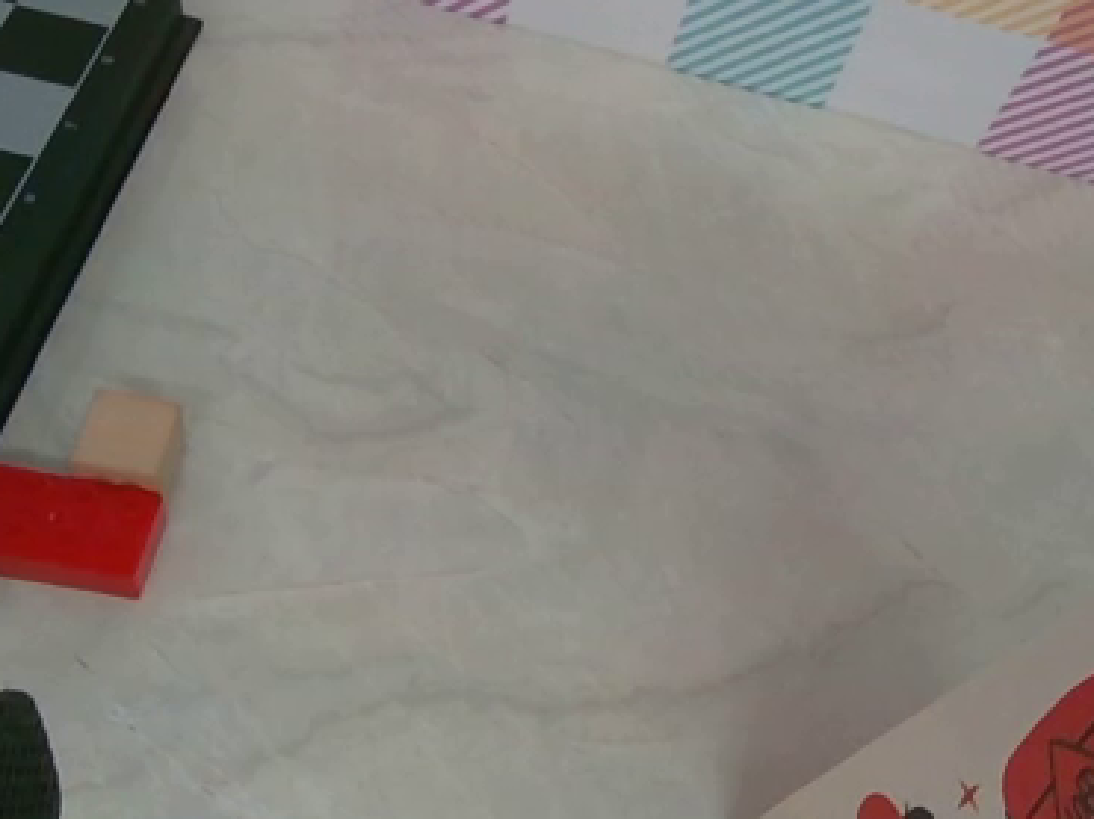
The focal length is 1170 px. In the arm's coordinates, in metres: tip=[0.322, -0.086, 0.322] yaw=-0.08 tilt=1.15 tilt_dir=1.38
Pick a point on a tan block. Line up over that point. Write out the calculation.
Tan block: pixel (128, 436)
Going straight down, the gripper lands: below the picture
Error right in the picture ≈ -0.102 m
Error up in the picture ≈ 0.188 m
Picture right, in the arm's axes = (cos(yaw), sin(yaw)) = (cos(-0.08), sin(-0.08)) = (0.997, -0.080)
Picture up, in the arm's axes = (-sin(yaw), cos(yaw)) = (0.080, 0.997)
Move = error right × picture right + error up × picture up = -0.102 × (0.997, -0.080) + 0.188 × (0.080, 0.997) = (-0.087, 0.196) m
Goal = tip + move = (0.322, -0.086) + (-0.087, 0.196) = (0.235, 0.110) m
Length of the move = √((-0.087)² + 0.196²) = 0.214 m
Lined up before moving (within 0.02 m)? 0.214 ≥ 0.02, so no
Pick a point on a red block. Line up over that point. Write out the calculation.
Red block: pixel (51, 524)
Going straight down, the gripper lands: below the picture
Error right in the picture ≈ -0.120 m
Error up in the picture ≈ 0.159 m
Picture right, in the arm's axes = (cos(yaw), sin(yaw)) = (cos(-0.08), sin(-0.08)) = (0.997, -0.080)
Picture up, in the arm's axes = (-sin(yaw), cos(yaw)) = (0.080, 0.997)
Move = error right × picture right + error up × picture up = -0.120 × (0.997, -0.080) + 0.159 × (0.080, 0.997) = (-0.107, 0.168) m
Goal = tip + move = (0.322, -0.086) + (-0.107, 0.168) = (0.215, 0.082) m
Length of the move = √((-0.107)² + 0.168²) = 0.199 m
Lined up before moving (within 0.02 m)? 0.199 ≥ 0.02, so no
